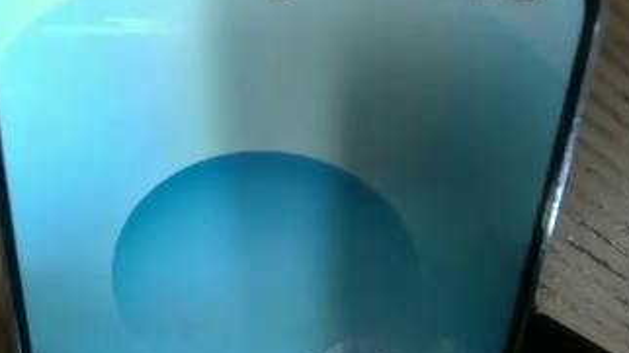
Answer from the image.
measured depth of the spot at pixel (96, 67) ... 0.073 meters
camera depth of the spot at pixel (313, 299) ... 0.089 meters
the spot at pixel (249, 254) camera depth ... 0.085 meters
